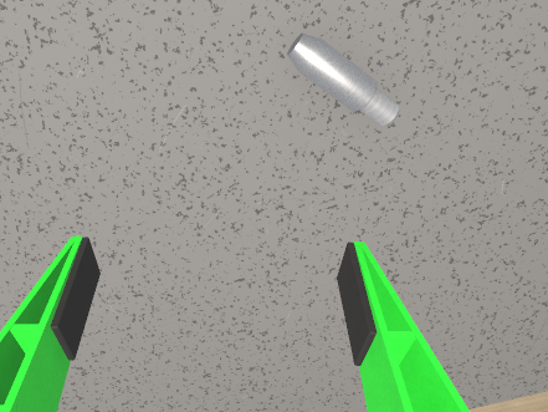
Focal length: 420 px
Operator: For this image, determine the depth of point [281, 31]. [cm] Return JSON.
Robot: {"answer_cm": 15}
Operator: For this image, determine the depth of point [78, 106]. [cm] Return JSON.
Robot: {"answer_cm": 15}
Operator: For this image, determine the depth of point [379, 197]. [cm] Return JSON.
Robot: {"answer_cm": 18}
Operator: For this image, determine the depth of the plug at pixel [342, 79]. [cm] Return JSON.
Robot: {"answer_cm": 15}
Operator: For this image, determine the depth of point [360, 408]. [cm] Return JSON.
Robot: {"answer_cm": 25}
Operator: For this image, determine the depth of point [465, 161]. [cm] Return JSON.
Robot: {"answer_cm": 18}
